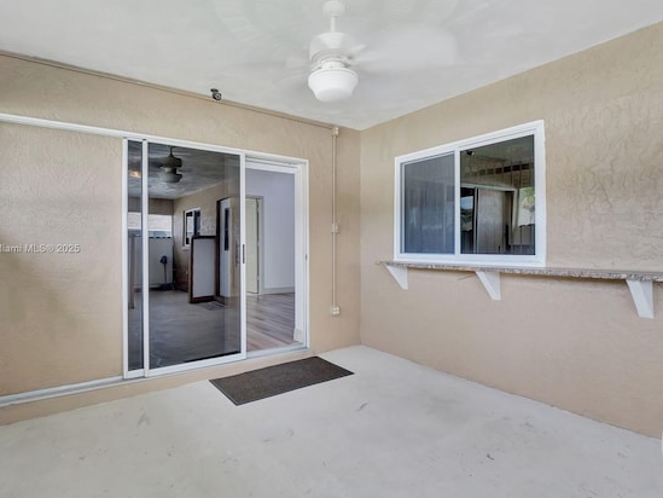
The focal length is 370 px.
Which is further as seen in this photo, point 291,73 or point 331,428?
point 291,73

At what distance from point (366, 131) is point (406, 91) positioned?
111 centimetres

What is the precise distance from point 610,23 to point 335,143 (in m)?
2.45

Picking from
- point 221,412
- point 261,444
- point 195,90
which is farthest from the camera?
point 195,90

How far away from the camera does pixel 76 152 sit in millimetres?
2614

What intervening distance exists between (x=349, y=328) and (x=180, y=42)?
3.18 meters

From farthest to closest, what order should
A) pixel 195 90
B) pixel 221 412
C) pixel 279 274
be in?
pixel 279 274 → pixel 195 90 → pixel 221 412

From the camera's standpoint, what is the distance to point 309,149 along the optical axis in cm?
390

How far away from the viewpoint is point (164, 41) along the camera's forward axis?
2319mm

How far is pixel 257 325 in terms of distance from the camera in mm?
4914

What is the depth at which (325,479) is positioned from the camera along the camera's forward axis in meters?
1.86

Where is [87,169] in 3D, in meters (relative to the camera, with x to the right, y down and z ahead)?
(-1.84, -0.60, 2.65)

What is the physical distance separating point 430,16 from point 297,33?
78 centimetres

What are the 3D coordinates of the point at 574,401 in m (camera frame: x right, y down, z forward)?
(1.67, 1.06, 2.63)

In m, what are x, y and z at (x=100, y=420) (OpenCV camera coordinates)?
(-1.56, 1.16, 2.38)

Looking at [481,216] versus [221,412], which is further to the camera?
[481,216]

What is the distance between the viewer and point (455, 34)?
232 centimetres

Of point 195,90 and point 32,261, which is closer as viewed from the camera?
point 32,261

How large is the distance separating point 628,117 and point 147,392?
3899 millimetres

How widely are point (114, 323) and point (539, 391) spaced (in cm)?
327

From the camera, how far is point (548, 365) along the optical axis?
2755 mm

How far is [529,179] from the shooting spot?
2.91 metres

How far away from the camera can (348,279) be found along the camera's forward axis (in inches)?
166
